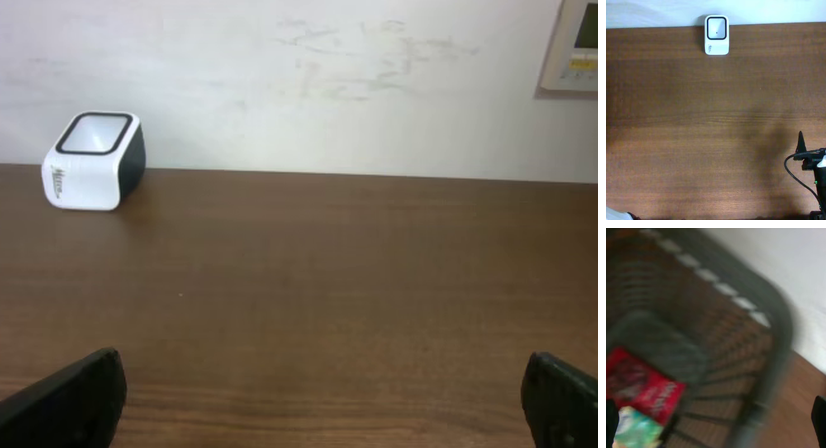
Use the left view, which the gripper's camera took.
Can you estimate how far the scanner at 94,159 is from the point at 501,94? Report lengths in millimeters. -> 546 millimeters.
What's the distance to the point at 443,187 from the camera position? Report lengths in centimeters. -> 60.5 centimeters.
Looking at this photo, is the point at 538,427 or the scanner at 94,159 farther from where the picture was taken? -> The scanner at 94,159.
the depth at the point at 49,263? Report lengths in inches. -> 16.4 inches.
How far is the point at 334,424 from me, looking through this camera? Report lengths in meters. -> 0.267 meters.
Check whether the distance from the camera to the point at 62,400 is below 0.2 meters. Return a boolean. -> True
